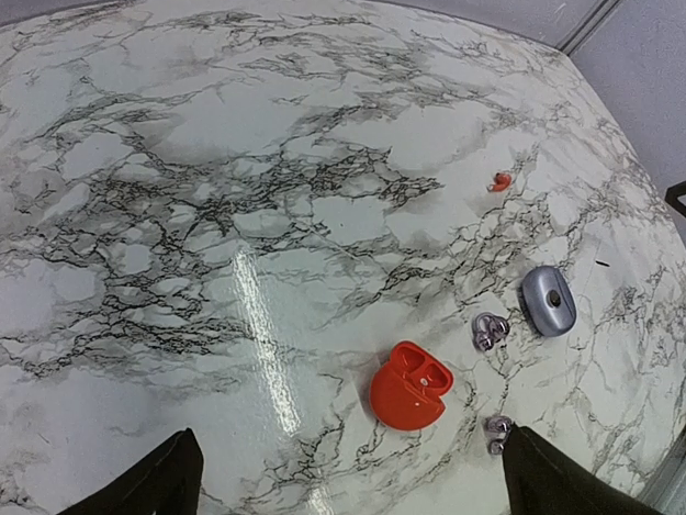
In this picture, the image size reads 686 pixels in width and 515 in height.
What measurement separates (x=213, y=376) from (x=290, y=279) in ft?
0.263

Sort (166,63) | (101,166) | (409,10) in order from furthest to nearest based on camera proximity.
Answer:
1. (409,10)
2. (166,63)
3. (101,166)

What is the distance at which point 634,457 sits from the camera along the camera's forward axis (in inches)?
10.63

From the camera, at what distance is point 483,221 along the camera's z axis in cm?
31.9

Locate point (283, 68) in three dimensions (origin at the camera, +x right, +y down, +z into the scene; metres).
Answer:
(-0.058, -0.182, 0.324)

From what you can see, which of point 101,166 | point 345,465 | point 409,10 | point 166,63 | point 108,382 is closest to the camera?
point 108,382

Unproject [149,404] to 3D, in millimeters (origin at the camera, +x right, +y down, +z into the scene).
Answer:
(-113, 85, 184)

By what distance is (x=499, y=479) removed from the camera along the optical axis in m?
0.226

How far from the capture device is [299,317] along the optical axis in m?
0.234

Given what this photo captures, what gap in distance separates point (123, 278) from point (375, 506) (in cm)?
21.6

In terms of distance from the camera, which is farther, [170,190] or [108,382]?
[170,190]

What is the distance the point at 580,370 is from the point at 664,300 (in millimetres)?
263

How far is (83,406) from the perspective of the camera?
0.170 metres

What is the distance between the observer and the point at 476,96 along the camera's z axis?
40.7cm

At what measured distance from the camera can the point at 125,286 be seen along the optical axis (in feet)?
0.678

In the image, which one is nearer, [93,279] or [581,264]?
[93,279]

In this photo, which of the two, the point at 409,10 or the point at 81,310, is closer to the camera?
the point at 81,310

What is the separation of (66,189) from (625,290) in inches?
22.44

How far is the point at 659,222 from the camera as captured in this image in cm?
47.4

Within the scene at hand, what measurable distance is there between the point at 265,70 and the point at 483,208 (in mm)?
243

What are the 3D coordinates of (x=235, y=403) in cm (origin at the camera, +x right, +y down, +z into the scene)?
(-6.4, 8.6, 20.1)

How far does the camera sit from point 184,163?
9.95 inches

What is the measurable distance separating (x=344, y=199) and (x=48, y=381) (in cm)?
24.3
